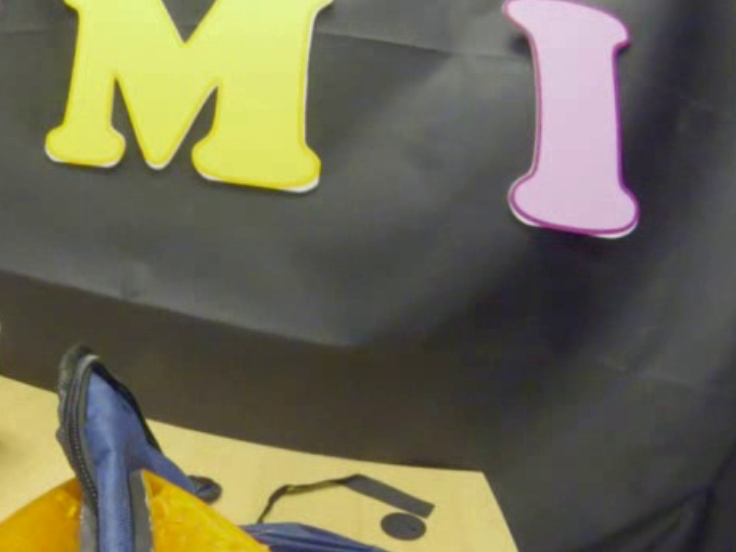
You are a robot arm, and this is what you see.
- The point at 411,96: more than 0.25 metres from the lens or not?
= yes
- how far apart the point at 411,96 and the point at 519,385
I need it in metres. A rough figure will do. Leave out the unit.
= 0.41
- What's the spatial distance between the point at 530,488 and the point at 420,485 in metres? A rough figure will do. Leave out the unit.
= 0.19
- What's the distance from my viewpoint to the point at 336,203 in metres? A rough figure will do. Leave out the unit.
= 0.61
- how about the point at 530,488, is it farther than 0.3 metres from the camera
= yes
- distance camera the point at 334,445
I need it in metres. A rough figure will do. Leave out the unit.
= 0.66
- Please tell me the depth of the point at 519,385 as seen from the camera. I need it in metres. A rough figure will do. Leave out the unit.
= 0.65
